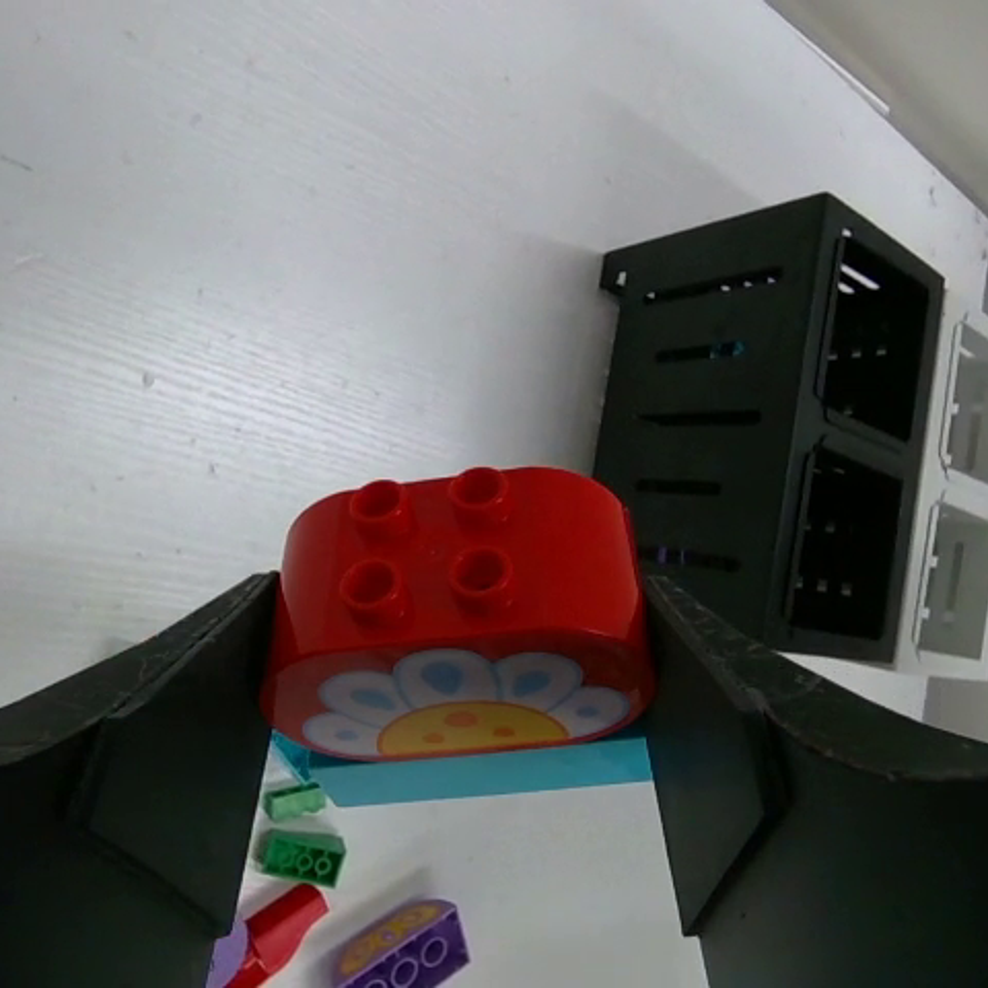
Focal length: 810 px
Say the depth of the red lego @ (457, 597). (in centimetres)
about 11.3 cm

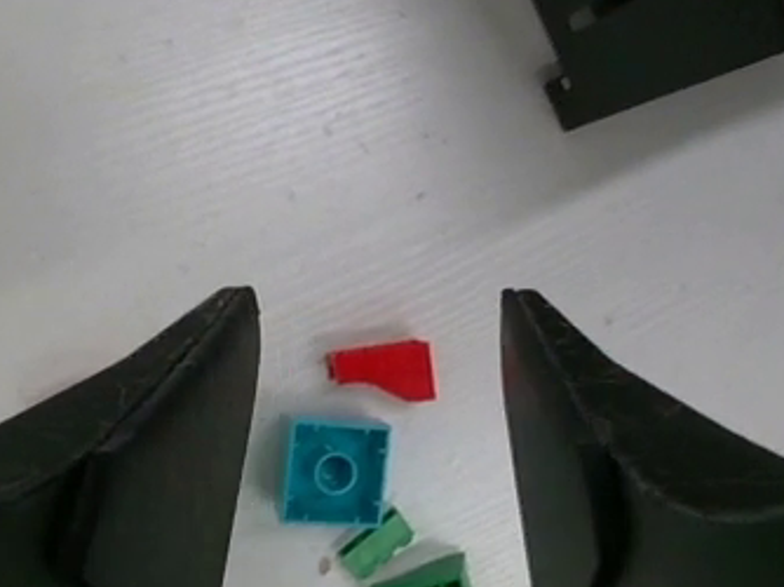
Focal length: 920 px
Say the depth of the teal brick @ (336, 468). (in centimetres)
about 28.7 cm

